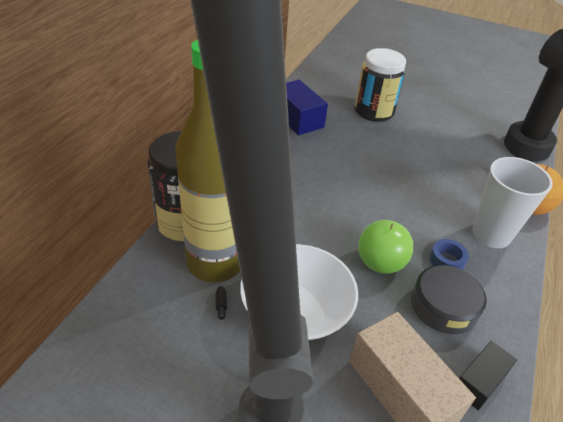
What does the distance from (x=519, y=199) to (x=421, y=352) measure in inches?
10.03

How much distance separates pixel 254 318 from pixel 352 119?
2.095 feet

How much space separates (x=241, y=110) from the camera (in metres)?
0.25

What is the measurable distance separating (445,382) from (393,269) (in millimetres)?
173

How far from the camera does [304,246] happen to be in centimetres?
65.6

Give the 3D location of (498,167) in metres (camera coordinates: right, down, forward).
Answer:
(0.296, -0.060, 0.703)

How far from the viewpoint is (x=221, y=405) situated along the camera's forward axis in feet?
1.77

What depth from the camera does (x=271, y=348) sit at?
1.299 ft

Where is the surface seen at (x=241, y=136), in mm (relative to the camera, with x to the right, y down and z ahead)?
(-20, -37, 257)

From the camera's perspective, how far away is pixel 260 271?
33.2 centimetres

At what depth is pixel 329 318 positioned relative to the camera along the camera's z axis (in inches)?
24.26

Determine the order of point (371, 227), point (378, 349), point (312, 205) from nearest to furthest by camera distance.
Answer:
point (378, 349)
point (371, 227)
point (312, 205)

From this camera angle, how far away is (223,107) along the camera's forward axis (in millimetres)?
249

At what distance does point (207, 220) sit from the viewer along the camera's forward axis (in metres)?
0.58

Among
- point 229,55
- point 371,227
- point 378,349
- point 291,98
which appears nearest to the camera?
point 229,55

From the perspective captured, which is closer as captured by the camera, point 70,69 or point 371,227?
point 371,227

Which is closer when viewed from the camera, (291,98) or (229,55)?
(229,55)

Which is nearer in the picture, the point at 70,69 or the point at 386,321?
the point at 386,321

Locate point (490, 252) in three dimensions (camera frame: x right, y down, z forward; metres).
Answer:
(0.294, 0.059, 0.724)

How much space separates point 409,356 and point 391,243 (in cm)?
15.7

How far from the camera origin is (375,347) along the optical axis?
1.749ft

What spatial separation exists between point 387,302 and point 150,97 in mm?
637

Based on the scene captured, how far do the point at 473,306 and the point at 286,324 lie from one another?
0.32 meters
